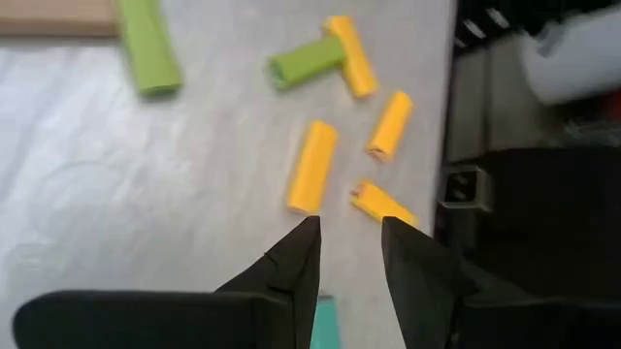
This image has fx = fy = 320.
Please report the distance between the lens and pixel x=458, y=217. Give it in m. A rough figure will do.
Around 0.33 metres.
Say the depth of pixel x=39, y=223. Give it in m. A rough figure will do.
Around 0.16 metres.
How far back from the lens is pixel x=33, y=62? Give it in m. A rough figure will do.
Around 0.16 metres.
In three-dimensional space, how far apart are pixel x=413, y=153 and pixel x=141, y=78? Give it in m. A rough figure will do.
Around 0.27 metres.
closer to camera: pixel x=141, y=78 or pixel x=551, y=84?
Pixel x=141, y=78.
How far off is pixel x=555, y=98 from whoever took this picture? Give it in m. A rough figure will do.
Around 2.70 metres.
